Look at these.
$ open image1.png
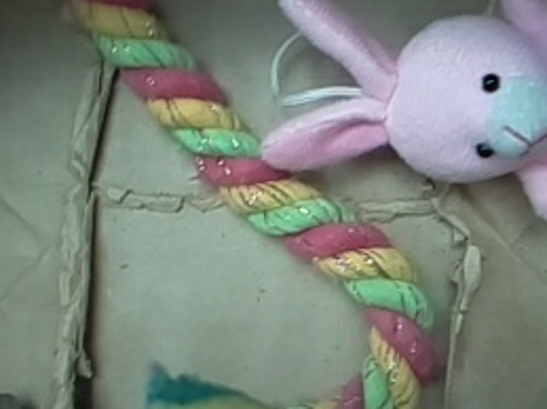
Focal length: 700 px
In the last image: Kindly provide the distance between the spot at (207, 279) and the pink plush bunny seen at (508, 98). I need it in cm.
roughly 9.7 centimeters

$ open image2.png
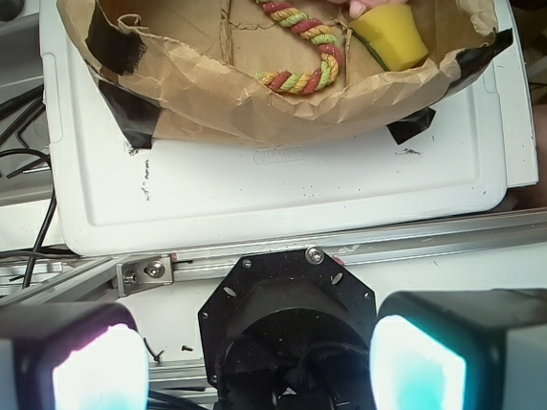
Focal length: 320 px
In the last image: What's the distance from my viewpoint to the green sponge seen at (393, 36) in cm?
roughly 26.3 centimeters

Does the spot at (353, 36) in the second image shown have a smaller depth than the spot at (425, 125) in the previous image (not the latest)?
no

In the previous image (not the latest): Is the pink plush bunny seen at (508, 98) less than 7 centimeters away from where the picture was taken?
no

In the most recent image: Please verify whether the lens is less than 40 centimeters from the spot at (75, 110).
yes

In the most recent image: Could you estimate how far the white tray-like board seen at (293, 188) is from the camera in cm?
roughly 29.4 centimeters

